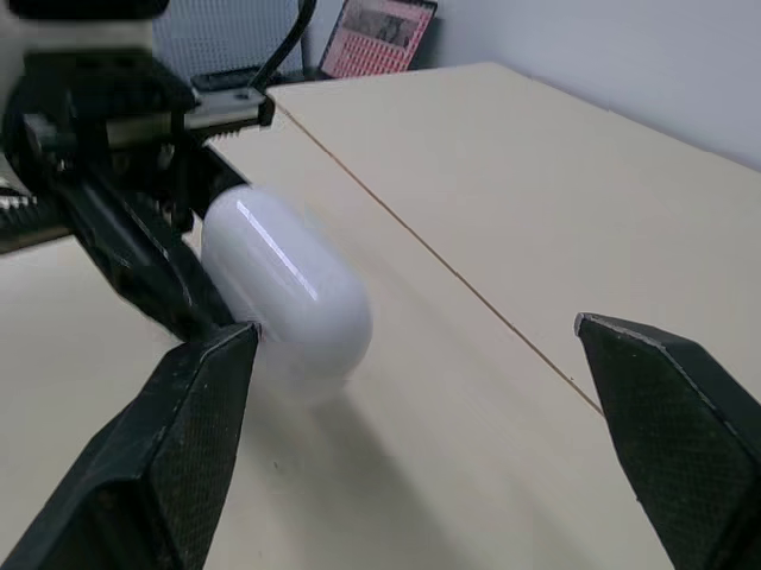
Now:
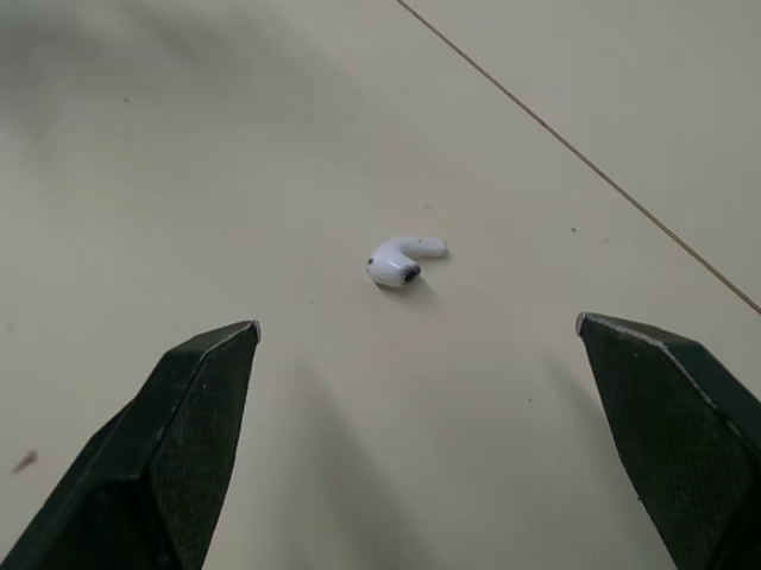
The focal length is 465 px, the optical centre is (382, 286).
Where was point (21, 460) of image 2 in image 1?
out of view
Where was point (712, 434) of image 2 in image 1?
on the gripper
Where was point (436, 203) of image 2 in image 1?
out of view
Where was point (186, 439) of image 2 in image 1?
on the gripper
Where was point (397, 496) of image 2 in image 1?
out of view
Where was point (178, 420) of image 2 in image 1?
on the gripper
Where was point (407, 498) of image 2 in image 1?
out of view
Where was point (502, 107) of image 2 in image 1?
hidden
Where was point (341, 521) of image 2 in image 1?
out of view
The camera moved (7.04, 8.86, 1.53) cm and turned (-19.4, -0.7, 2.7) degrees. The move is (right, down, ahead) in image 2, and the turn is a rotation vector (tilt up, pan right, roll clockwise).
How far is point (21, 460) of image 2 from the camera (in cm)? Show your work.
In image 1: out of view, so can't triangulate
Depth: about 13.2 cm
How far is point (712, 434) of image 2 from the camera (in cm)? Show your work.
In image 1: it moves with the camera, so can't triangulate
Depth: about 6.2 cm
